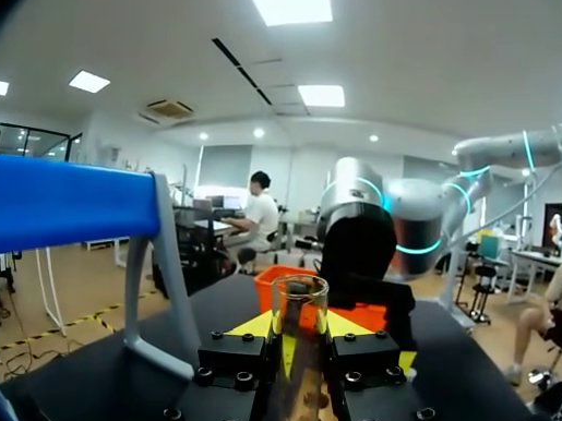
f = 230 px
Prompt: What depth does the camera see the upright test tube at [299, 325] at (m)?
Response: 0.1

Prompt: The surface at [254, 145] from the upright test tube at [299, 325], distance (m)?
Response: 5.9

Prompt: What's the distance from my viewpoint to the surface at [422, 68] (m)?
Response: 1.8

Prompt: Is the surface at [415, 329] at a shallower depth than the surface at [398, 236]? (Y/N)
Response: N

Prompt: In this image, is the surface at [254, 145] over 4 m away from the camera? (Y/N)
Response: Y

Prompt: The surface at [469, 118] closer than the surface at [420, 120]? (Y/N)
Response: Y

